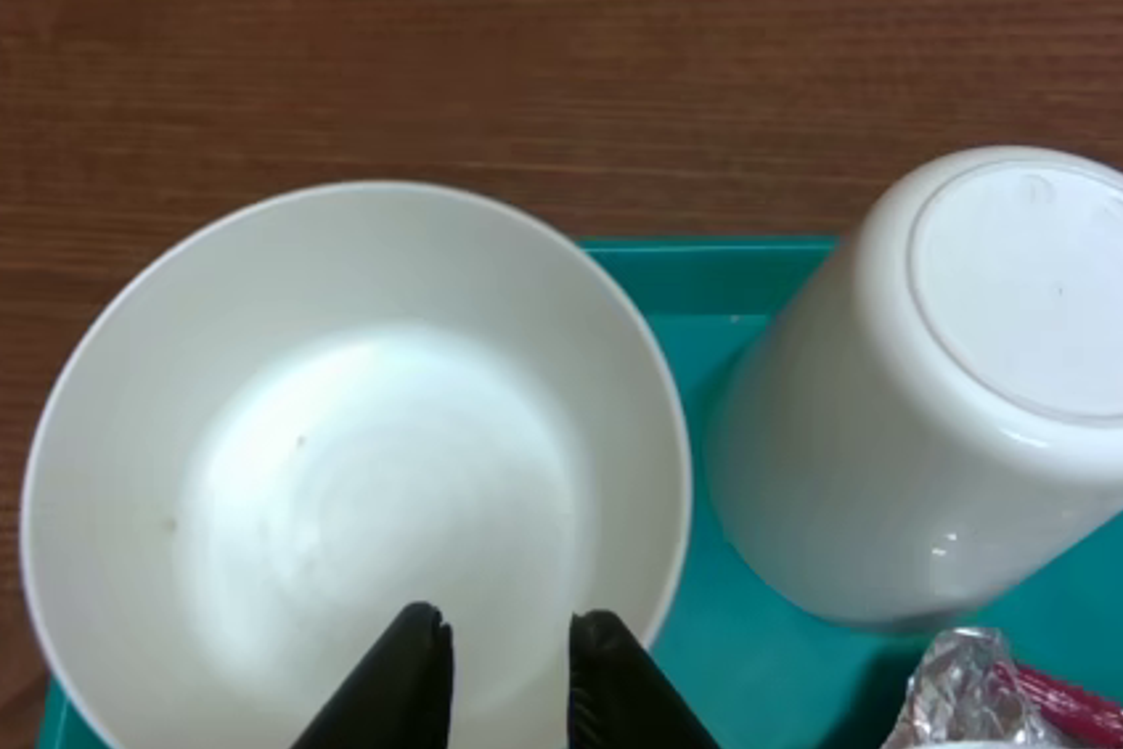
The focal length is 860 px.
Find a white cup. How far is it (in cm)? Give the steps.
Pixel: (991, 377)
Opposite edges: (856, 236), (1076, 537)
Span in the image = sqrt((1076 - 856)^2 + (537 - 236)^2) = 373 px
Physical span ≈ 5.5 cm
Distance from the camera = focal length * physical span / span in the image = 860 * 5.5 / 373 = 12.7 cm
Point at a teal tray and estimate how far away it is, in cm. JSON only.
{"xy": [790, 684], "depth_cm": 18.4}
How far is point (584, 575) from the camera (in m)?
0.181
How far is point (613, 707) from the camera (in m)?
0.070
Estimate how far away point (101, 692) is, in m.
0.143
